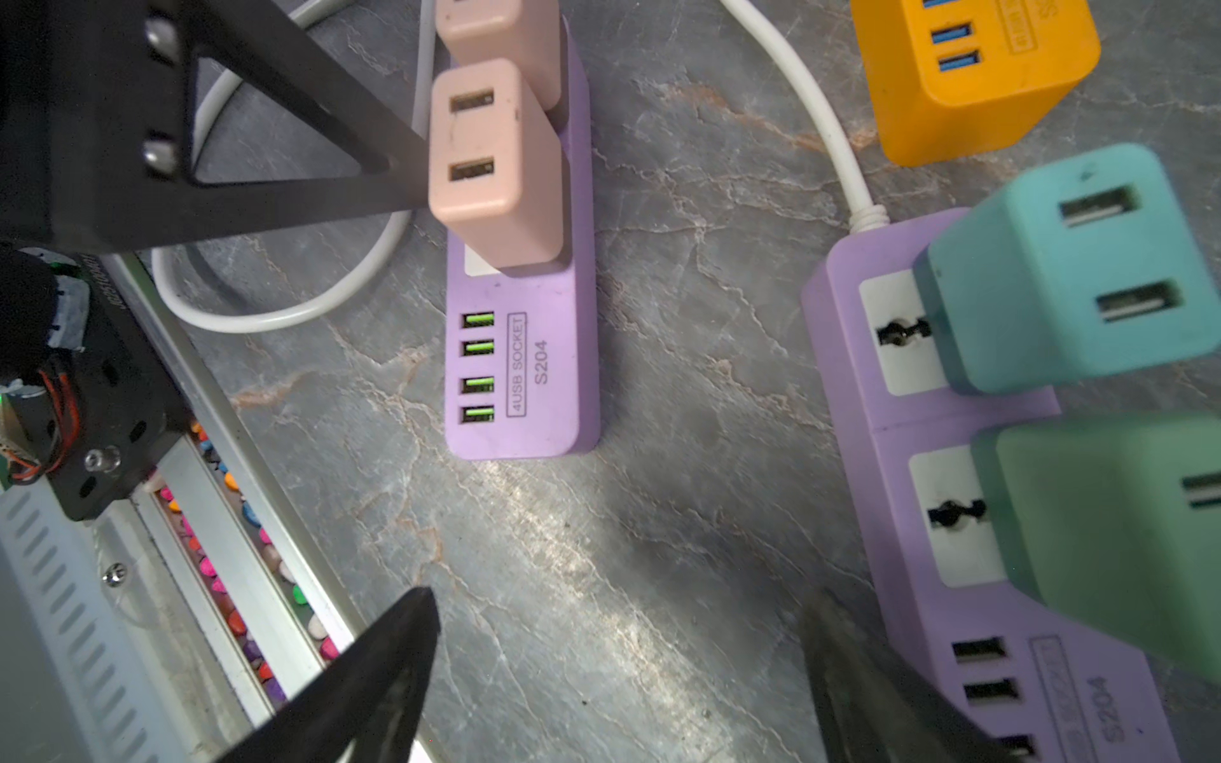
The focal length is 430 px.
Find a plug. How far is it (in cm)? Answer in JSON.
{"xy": [1066, 287], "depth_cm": 8.1}
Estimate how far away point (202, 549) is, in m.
0.21
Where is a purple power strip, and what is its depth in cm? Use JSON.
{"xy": [1087, 713], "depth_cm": 10.7}
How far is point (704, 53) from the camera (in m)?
0.18
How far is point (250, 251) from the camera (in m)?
0.22
